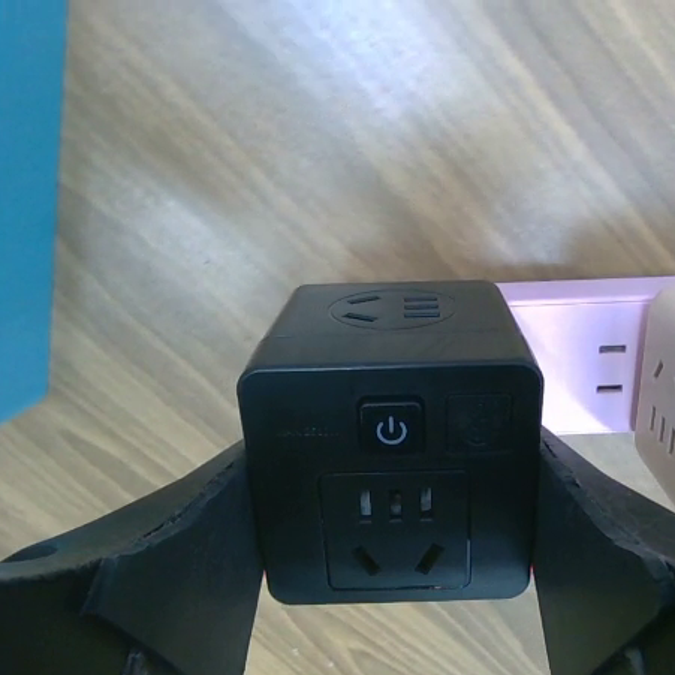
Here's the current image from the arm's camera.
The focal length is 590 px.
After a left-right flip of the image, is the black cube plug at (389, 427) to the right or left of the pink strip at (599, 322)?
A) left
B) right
B) right

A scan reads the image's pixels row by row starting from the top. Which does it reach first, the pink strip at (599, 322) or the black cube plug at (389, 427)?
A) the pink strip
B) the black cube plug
A) the pink strip

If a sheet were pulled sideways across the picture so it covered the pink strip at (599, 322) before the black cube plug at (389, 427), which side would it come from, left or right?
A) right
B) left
A) right

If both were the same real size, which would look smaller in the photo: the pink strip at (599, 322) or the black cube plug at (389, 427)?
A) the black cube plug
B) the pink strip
B) the pink strip

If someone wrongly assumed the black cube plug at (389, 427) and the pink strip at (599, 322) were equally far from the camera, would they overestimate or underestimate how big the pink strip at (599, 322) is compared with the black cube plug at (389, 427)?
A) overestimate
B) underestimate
B) underestimate

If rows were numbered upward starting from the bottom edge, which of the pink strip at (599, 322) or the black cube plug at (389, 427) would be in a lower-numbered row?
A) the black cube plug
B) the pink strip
A) the black cube plug

